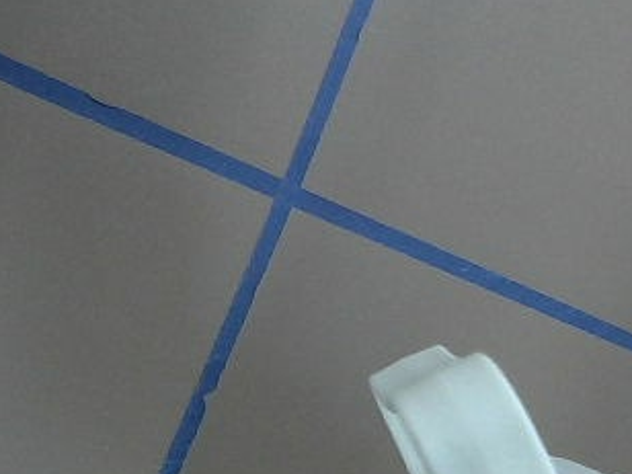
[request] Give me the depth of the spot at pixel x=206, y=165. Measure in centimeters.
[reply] The depth is 43.0 cm.
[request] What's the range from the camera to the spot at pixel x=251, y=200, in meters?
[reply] It's 0.441 m away.
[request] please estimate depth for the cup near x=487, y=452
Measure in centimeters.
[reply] Depth: 17.4 cm.
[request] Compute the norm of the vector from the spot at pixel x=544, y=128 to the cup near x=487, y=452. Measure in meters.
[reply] Close to 0.352 m.
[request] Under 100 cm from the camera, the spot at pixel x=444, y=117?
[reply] yes
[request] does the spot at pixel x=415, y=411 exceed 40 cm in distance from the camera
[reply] no
